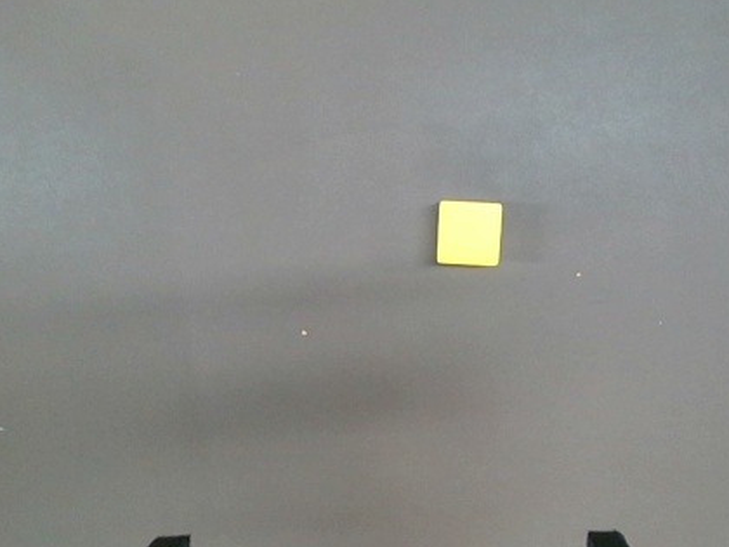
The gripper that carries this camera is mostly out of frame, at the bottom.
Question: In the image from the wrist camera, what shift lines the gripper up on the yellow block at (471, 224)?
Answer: 0.043 m to the right; 0.077 m up.

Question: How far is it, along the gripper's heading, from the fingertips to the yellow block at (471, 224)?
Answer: 0.384 m.

